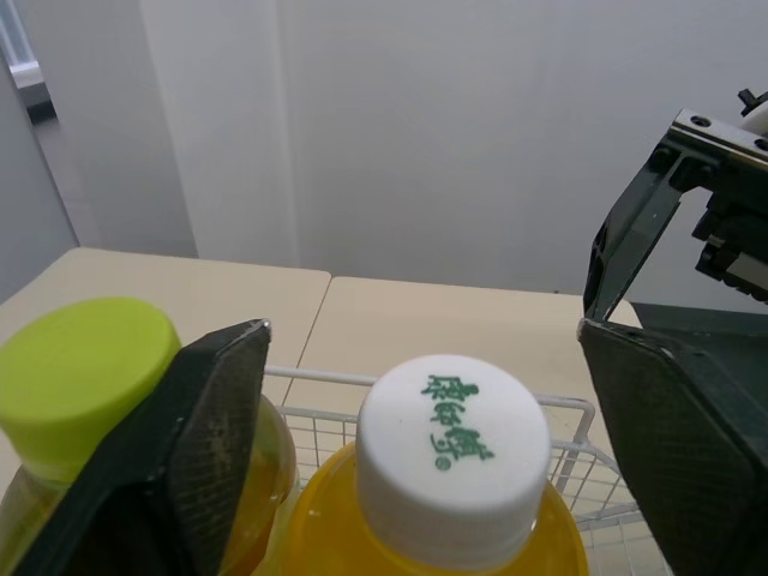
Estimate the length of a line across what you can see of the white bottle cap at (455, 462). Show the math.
Real span: about 2.8 cm
Edge pixels: (357, 447), (545, 477)
Span in pixels = sqrt((545 - 357)^2 + (477 - 447)^2) = 190 px
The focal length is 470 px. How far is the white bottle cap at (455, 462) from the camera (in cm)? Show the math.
Distance = focal length * real span / span in pixels = 470 * 2.8 / 190 = 6.9 cm
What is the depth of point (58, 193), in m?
0.727
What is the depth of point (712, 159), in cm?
14.6
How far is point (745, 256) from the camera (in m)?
0.157
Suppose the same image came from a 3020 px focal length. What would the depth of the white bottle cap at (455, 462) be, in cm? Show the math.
Distance = focal length * real span / span in pixels = 3020 * 2.8 / 190 = 44.5 cm
